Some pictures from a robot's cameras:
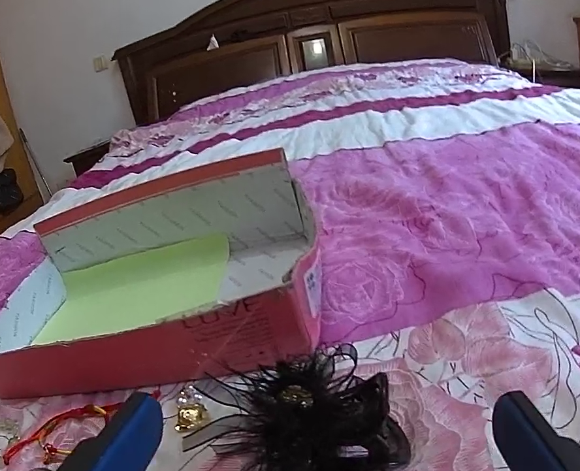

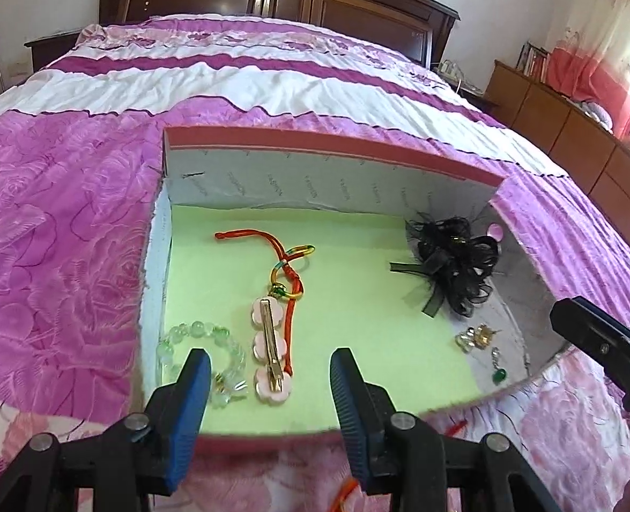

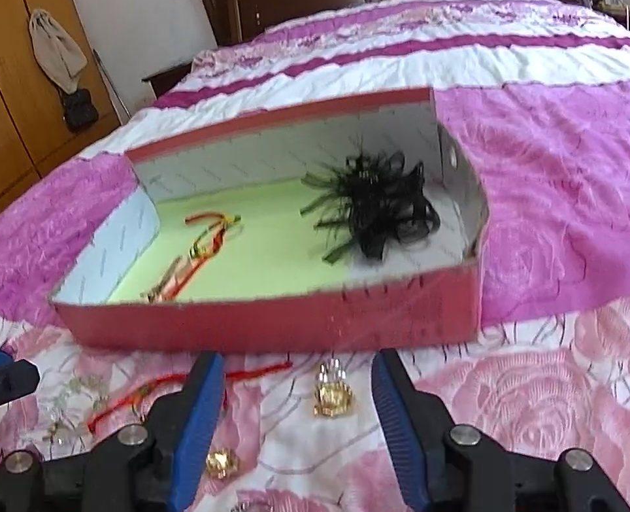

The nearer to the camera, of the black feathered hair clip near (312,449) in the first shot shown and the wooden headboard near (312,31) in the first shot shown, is the black feathered hair clip.
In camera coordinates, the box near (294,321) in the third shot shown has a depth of 189 mm.
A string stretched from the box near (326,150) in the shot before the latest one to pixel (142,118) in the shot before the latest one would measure 283 mm.
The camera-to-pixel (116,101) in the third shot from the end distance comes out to 2036 mm.
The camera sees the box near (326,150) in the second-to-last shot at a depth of 208 mm.
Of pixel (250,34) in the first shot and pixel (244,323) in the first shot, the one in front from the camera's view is pixel (244,323) in the first shot.
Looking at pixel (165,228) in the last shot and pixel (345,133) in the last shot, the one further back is pixel (165,228) in the last shot.
